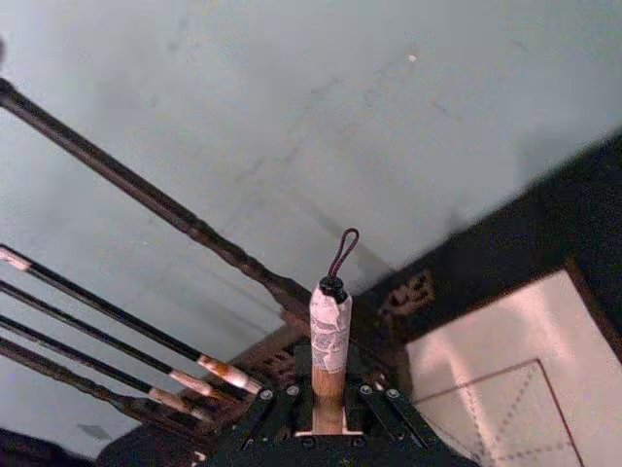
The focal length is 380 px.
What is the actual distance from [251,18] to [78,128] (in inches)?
7.27

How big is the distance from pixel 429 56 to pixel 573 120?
5.03 inches

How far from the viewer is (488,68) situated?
10.88 inches

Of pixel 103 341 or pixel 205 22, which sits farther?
pixel 103 341

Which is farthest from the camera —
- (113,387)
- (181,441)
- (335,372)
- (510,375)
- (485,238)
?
(113,387)

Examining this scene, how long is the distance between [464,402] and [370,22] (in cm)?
26.9

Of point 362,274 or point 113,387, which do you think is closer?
point 362,274

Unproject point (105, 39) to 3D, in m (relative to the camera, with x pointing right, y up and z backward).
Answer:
(-0.151, 0.145, -0.282)

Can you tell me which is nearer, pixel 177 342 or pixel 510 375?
pixel 510 375

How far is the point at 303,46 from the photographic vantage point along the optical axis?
0.276 m

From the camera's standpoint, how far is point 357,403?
144mm

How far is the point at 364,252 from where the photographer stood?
402mm

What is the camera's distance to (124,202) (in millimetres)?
384

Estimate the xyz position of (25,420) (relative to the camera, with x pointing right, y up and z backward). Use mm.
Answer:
(-583, -385, -781)

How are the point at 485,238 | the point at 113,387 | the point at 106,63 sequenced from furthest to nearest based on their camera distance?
the point at 113,387
the point at 485,238
the point at 106,63

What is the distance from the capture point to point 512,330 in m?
0.262

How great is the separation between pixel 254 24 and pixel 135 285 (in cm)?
34.0

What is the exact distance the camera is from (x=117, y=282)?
18.45 inches

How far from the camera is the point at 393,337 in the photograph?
0.324 m

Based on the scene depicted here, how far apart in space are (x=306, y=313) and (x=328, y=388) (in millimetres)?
117

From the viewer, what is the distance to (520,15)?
0.253m

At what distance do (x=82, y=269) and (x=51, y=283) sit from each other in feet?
0.737

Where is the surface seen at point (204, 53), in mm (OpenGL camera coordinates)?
(-78, 134, -284)
